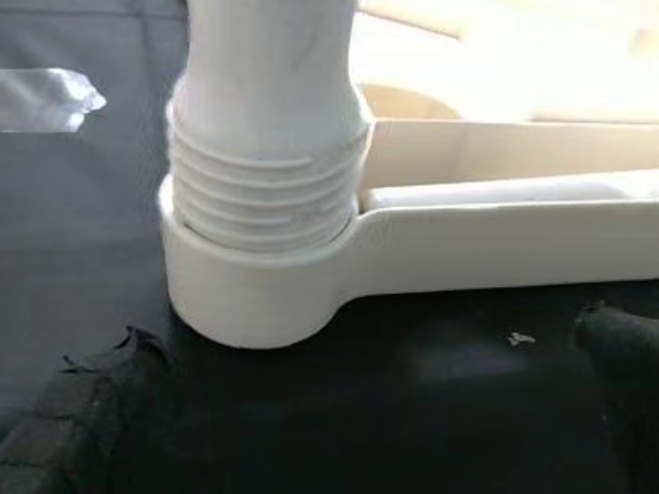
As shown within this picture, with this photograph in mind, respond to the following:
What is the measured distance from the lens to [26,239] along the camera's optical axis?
0.22 meters

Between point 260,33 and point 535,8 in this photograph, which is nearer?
point 260,33

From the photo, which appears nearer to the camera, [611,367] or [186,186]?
[611,367]

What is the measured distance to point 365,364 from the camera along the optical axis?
0.20m

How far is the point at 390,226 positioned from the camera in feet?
0.64

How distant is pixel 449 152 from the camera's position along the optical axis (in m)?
0.24

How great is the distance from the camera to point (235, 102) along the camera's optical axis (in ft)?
0.50

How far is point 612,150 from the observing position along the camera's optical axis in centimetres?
26.6

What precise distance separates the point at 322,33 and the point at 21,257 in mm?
131

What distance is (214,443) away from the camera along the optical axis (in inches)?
7.23

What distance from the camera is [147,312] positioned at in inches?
8.07

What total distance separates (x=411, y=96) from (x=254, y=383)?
12.7 centimetres

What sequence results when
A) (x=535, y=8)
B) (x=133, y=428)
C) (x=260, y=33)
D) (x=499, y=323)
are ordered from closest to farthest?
(x=133, y=428)
(x=260, y=33)
(x=499, y=323)
(x=535, y=8)

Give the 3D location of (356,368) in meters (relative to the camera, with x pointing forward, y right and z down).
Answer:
(0.198, 0.008, 0.037)

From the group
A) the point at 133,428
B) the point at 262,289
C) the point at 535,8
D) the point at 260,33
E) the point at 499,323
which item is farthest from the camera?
the point at 535,8

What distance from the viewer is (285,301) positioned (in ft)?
0.60

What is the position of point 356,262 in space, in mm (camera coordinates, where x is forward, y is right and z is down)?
(198, 8, 5)

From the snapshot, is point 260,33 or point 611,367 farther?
point 260,33

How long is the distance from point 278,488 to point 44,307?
0.09 meters

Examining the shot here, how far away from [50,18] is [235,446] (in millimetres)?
281

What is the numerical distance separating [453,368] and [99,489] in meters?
0.15

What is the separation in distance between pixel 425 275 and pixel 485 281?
2.4cm

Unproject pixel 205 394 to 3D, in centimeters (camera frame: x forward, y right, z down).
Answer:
(18.6, -3.6, 4.3)
